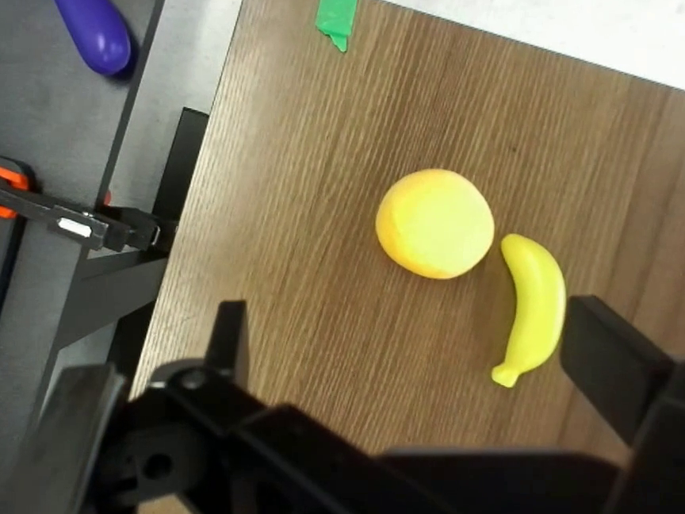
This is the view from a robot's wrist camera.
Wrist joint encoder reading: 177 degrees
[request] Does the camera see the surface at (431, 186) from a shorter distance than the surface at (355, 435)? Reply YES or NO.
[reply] YES
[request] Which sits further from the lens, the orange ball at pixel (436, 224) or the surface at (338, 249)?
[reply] The surface at (338, 249), I'd say.
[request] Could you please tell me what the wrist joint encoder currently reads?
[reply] 177 degrees
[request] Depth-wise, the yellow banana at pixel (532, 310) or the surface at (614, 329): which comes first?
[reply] It looks like the surface at (614, 329) is nearer.
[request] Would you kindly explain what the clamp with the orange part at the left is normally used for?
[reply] A clamp is normally used to hold things firmly in place.
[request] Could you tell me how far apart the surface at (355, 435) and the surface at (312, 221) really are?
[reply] Estimated: 15.0 centimetres.
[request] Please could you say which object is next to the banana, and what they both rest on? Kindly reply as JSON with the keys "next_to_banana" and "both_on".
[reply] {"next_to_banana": "round yellow-orange object", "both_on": "wooden surface"}
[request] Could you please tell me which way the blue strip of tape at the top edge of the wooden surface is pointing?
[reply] The tape at the top edge of the wooden surface is actually green, not blue.
